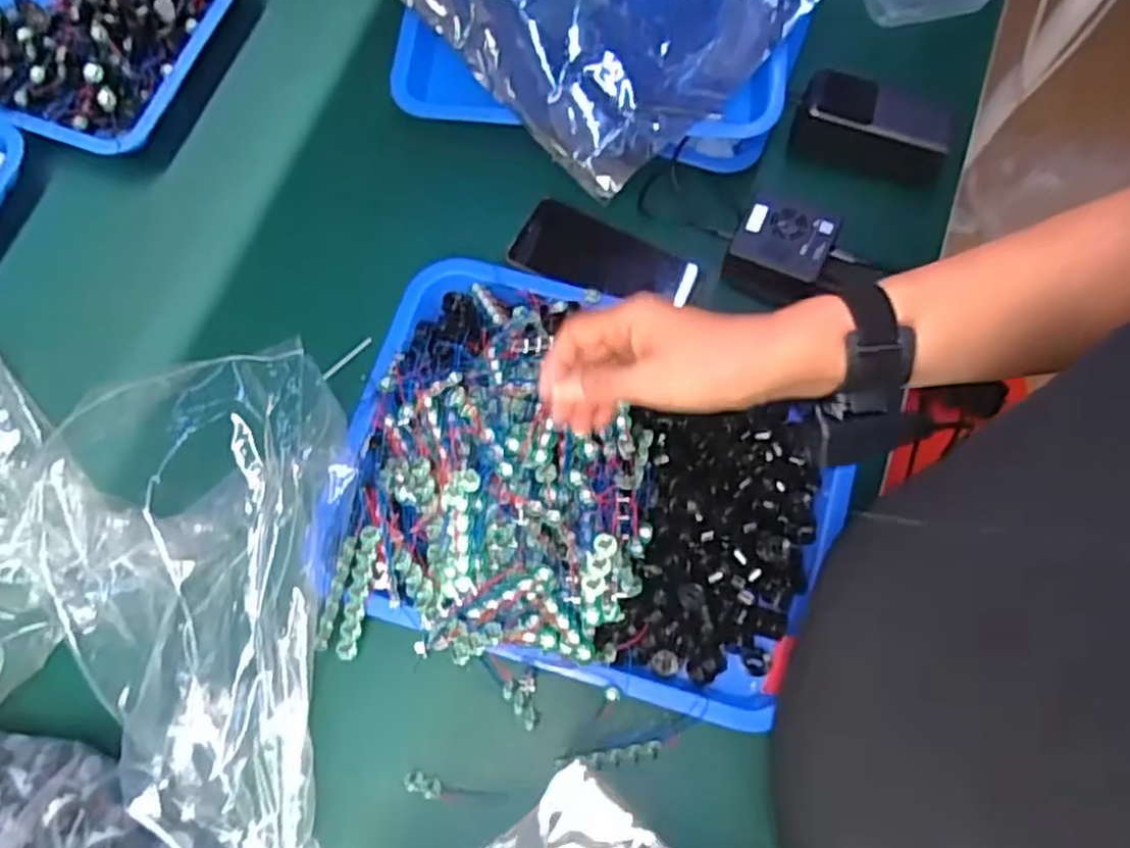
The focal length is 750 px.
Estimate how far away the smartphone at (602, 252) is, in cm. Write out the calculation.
Edges: (522, 226), (687, 301)
Physical size across the line of sight ≈ 16.3 cm
Apparent size = √((687 - 522)² + (301 - 226)²) = 181 px
Distance from the camera = focal length × physical size / apparent size = 750 × 16.3 / 181 = 67.5 cm
